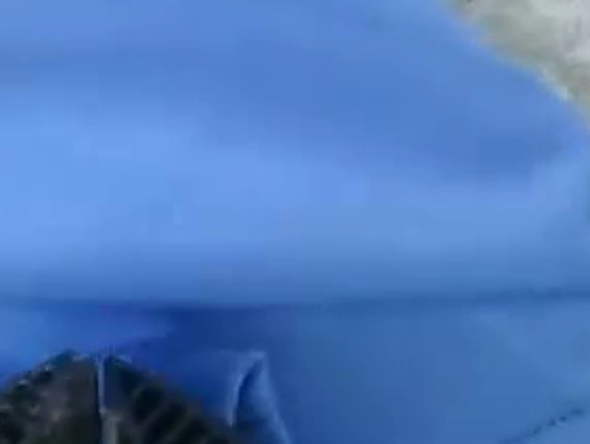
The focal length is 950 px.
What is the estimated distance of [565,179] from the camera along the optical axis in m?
0.145

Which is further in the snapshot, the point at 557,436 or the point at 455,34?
the point at 557,436

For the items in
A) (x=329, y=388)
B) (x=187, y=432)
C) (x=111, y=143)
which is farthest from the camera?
(x=329, y=388)

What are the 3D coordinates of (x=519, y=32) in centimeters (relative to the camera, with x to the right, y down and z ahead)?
(3.3, -2.8, 15.0)

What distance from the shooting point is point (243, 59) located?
0.454 feet

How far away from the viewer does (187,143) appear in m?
0.139

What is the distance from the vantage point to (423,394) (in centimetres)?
16.3

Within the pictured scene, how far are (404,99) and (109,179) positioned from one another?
0.044 metres

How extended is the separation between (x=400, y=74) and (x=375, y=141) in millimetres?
10

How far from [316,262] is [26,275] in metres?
0.045

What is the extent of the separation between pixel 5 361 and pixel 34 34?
5.3 centimetres

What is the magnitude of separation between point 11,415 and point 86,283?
34mm

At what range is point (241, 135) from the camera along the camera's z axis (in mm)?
140

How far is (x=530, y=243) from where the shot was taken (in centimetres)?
14.8

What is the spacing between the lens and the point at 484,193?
145mm

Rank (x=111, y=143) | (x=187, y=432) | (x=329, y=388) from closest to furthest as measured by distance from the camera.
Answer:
(x=187, y=432)
(x=111, y=143)
(x=329, y=388)

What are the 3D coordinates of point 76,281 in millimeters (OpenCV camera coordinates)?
(-34, 9, 144)

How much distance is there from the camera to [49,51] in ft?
0.442

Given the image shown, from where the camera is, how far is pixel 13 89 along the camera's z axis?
13.5 centimetres

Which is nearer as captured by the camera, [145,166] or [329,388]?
[145,166]

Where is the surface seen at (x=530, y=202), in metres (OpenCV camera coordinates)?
(0.034, -0.003, 0.145)

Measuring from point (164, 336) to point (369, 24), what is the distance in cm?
5.8
